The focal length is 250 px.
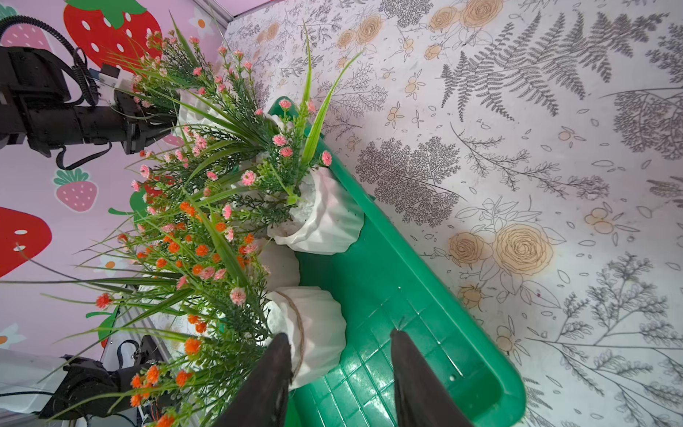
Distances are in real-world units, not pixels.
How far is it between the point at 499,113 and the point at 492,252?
122 mm

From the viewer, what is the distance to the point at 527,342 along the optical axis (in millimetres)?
191

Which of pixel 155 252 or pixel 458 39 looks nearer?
pixel 155 252

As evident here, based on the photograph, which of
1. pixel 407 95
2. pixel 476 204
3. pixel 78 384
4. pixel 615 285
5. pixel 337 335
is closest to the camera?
pixel 615 285

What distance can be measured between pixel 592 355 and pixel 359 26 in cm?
42.4

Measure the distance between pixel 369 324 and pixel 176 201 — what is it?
8.92 inches

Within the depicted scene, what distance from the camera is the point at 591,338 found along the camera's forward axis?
17.3 centimetres

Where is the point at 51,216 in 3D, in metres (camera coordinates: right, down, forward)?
(-0.632, 0.005, 0.527)

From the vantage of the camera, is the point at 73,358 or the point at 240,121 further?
the point at 73,358

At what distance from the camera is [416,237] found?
0.25 m

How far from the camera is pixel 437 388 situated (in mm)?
68

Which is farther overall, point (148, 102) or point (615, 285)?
point (148, 102)

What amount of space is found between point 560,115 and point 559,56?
5.3cm

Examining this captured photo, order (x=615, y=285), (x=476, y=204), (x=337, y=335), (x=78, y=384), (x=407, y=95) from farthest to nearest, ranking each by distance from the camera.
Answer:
(x=78, y=384) → (x=407, y=95) → (x=337, y=335) → (x=476, y=204) → (x=615, y=285)

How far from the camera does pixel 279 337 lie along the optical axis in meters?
0.09

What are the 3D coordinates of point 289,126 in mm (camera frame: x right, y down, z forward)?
(-47, -74, 220)

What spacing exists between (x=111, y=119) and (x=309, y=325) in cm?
42.1

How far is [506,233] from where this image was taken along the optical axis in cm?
21.2

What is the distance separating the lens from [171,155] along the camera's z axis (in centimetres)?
25.9

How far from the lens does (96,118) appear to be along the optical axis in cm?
35.9

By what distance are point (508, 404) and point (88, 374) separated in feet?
1.79

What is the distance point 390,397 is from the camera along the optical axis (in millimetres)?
237

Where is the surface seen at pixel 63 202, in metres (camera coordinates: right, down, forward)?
(-0.618, -0.022, 0.536)
